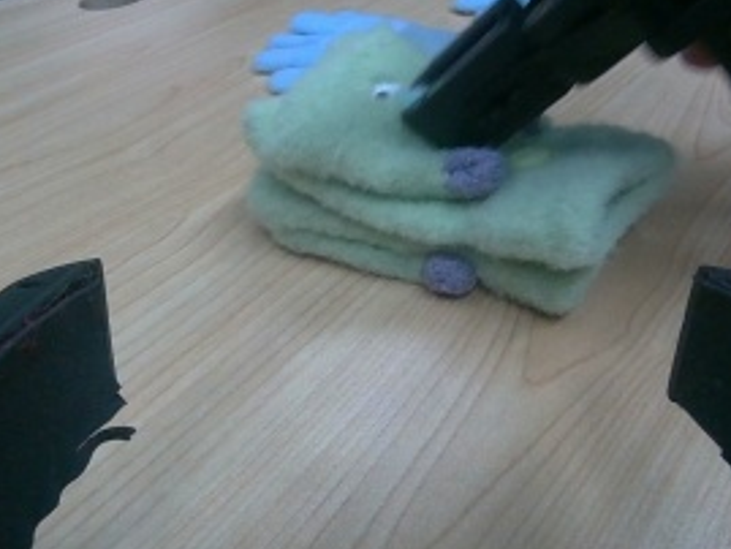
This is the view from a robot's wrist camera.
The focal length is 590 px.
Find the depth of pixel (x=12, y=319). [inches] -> About 2.7 inches from the camera.
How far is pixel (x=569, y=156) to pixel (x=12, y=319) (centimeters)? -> About 14.3 centimeters apart.
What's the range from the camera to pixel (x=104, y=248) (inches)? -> About 7.8 inches.
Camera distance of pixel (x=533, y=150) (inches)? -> 6.6 inches from the camera.
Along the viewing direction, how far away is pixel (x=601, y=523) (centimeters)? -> The camera is 12.5 centimeters from pixel (x=601, y=523).
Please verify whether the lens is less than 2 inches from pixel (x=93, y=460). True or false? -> false
